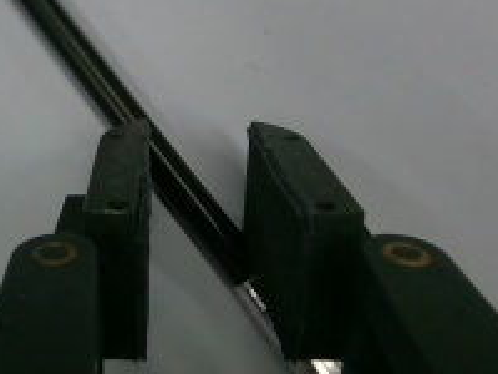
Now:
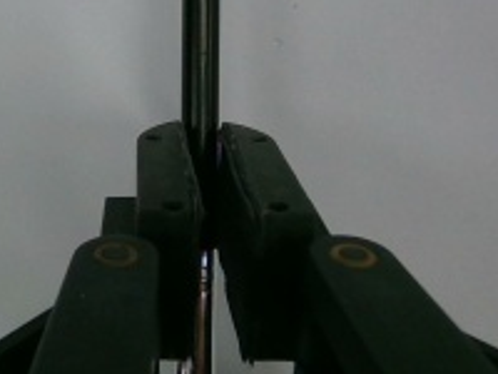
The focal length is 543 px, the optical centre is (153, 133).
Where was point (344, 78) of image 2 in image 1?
[330, 103]
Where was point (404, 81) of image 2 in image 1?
[394, 103]
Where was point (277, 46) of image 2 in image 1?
[253, 72]
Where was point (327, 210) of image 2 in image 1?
hidden
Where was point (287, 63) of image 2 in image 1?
[265, 90]
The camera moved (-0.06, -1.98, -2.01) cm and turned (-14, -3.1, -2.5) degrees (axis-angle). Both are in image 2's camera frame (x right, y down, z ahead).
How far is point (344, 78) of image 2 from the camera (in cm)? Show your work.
Same point in image 1: (330, 103)
Lens distortion: small
With the camera's turn undone = (330, 103) rotated by (14, 3.1, 2.5) degrees = (376, -28)
Shift in y = -28 - 78 = -106 px
Pixels from centre = -28 - 133 = -161 px
Depth = (focal length * move down - pixels from centre * move ahead) / shift = (543 * (-1.98) - (-161) * (-2.01)) / (-106) = (-1075.14 - 323.61) / (-106) = -1398.75 / (-106) = 13.2 cm
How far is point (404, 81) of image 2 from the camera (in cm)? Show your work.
Same point in image 1: (394, 103)
Lens distortion: small
With the camera's turn undone = (394, 103) rotated by (14, 3.1, 2.5) degrees = (446, -25)
Shift in y = -25 - 81 = -106 px
Pixels from centre = -25 - 133 = -158 px
Depth = (focal length * move down - pixels from centre * move ahead) / shift = (543 * (-1.98) - (-158) * (-2.01)) / (-106) = (-1075.14 - 317.58) / (-106) = -1392.72 / (-106) = 13.1 cm
